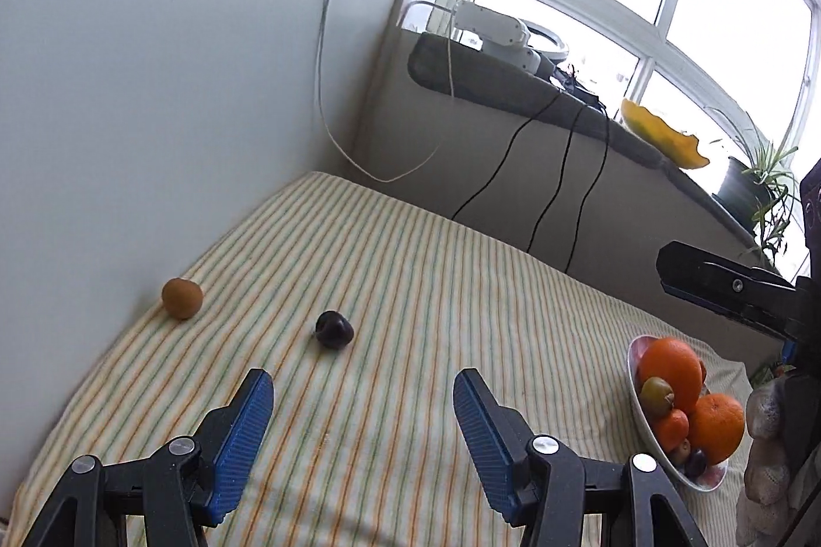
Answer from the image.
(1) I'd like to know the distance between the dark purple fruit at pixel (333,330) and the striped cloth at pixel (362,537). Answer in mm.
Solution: The segment joining the dark purple fruit at pixel (333,330) and the striped cloth at pixel (362,537) has a length of 122 millimeters.
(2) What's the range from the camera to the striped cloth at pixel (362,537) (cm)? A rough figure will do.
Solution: The striped cloth at pixel (362,537) lies at roughly 14 centimeters from the camera.
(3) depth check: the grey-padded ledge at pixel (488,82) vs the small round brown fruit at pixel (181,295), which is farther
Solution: Of the grey-padded ledge at pixel (488,82) and the small round brown fruit at pixel (181,295), the more remote from the camera is the grey-padded ledge.
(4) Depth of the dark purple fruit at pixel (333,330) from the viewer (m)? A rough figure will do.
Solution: The dark purple fruit at pixel (333,330) lies at roughly 0.22 meters from the camera.
